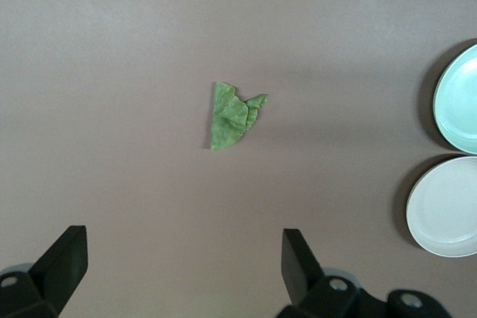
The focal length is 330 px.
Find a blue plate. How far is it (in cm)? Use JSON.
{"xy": [455, 101], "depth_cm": 56.1}
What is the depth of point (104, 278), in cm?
64.4
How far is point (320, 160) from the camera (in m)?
0.591
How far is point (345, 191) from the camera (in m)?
0.604
